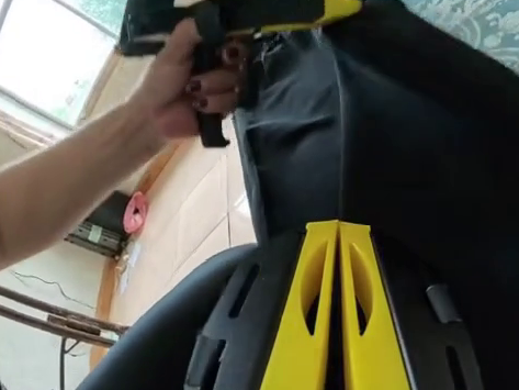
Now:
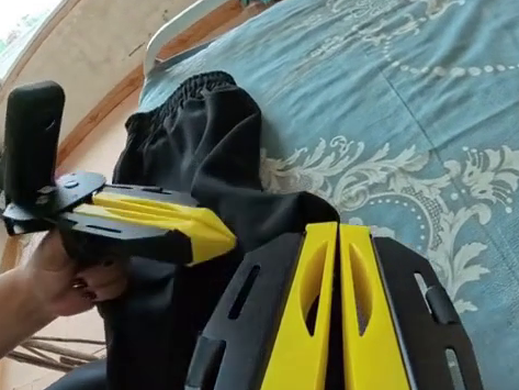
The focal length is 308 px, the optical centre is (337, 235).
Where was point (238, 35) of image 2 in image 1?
out of view
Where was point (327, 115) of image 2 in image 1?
out of view
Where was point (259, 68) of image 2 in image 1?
out of view
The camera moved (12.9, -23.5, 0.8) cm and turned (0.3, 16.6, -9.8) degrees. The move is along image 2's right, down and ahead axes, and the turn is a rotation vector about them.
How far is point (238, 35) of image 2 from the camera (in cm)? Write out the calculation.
Same point in image 1: out of view, so can't triangulate
Estimated depth ≈ 72.0 cm
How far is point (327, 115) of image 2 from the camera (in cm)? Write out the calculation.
Same point in image 1: out of view, so can't triangulate
Estimated depth ≈ 44.9 cm
